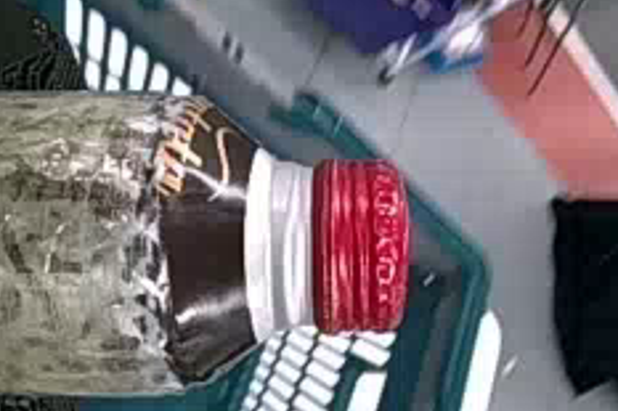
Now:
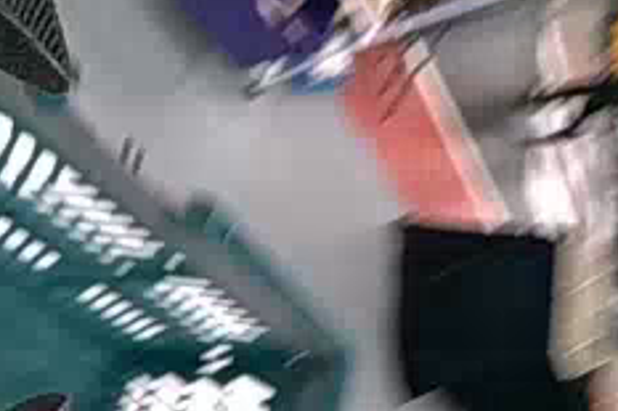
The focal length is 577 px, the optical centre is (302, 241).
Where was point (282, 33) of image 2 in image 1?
[411, 8]
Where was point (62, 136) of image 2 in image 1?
[158, 30]
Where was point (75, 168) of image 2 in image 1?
[181, 69]
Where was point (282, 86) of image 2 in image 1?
[416, 68]
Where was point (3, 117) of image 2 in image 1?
[113, 24]
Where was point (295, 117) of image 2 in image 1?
[433, 100]
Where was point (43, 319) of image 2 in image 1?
hidden
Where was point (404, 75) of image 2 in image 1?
[551, 40]
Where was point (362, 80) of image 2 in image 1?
[501, 53]
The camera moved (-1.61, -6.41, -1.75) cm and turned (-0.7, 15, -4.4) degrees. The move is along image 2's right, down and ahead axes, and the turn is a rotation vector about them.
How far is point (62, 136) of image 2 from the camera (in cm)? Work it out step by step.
In image 1: (158, 30)
Lens distortion: small
With the camera's turn undone = (158, 30) rotated by (0.7, -15, 4.4) degrees = (1, -19)
Shift in y = -19 - 136 = -155 px
Pixels from centre = -19 - 241 = -260 px
Depth = (focal length * move down - pixels from centre * move ahead) / shift = (577 * (-6.41) - (-260) * (-1.75)) / (-155) = (-3698.57 - 455) / (-155) = -4153.57 / (-155) = 26.8 cm
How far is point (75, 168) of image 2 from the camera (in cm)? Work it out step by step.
In image 1: (181, 69)
Lens distortion: small
With the camera's turn undone = (181, 69) rotated by (0.7, -15, 4.4) degrees = (25, 29)
Shift in y = 29 - 168 = -139 px
Pixels from centre = 29 - 241 = -212 px
Depth = (focal length * move down - pixels from centre * move ahead) / shift = (577 * (-6.41) - (-212) * (-1.75)) / (-139) = (-3698.57 - 371) / (-139) = -4069.57 / (-139) = 29.3 cm
